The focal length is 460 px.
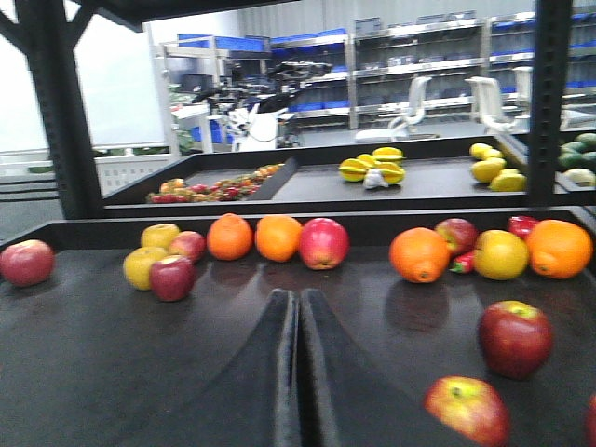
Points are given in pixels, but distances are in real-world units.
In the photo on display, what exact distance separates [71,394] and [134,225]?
0.535m

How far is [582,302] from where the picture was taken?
2.222 ft

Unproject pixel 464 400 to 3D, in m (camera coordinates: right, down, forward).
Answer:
(0.145, 0.164, 0.399)

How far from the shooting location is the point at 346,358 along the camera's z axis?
8.4cm

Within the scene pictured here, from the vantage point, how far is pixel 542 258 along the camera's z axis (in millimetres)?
726

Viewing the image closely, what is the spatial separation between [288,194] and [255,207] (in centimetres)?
33.7

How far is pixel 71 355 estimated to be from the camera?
67.2 cm

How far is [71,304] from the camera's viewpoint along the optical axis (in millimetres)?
836

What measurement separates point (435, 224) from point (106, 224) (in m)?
0.743

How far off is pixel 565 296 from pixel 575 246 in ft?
0.263

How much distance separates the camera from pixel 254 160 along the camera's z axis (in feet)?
6.075

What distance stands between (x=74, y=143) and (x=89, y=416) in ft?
2.507

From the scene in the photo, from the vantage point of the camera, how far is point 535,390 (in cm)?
51.1

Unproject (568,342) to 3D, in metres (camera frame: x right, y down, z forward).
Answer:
(0.346, 0.168, 0.589)

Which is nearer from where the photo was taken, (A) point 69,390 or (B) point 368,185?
(A) point 69,390

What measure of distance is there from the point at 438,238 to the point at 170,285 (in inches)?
17.87

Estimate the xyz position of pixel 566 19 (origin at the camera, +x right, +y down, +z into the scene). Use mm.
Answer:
(456, -321, 777)

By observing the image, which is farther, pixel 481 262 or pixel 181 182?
pixel 181 182

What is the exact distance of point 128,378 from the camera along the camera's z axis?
60.6 cm

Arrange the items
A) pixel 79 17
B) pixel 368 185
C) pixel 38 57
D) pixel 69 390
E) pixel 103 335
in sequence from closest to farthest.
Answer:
pixel 69 390 < pixel 103 335 < pixel 38 57 < pixel 79 17 < pixel 368 185

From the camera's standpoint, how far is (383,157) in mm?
1600

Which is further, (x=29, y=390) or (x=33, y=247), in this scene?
(x=33, y=247)

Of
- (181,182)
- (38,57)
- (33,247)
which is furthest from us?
(181,182)
